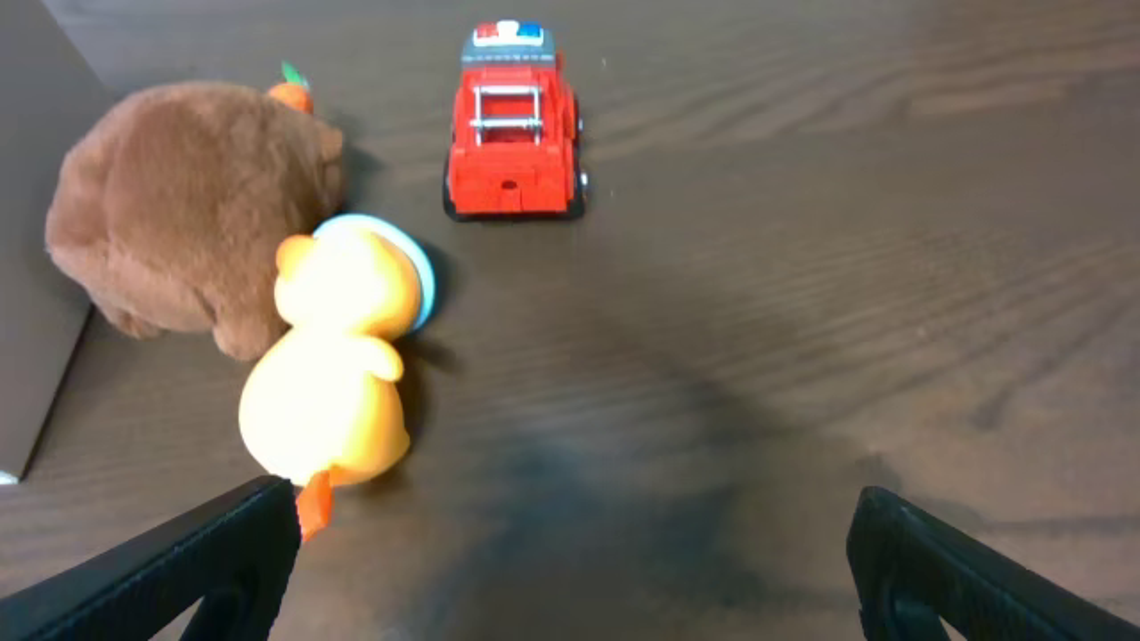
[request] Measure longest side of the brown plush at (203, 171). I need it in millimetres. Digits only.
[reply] 108
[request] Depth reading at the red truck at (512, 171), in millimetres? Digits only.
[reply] 241
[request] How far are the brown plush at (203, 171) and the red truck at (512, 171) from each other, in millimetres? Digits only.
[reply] 112
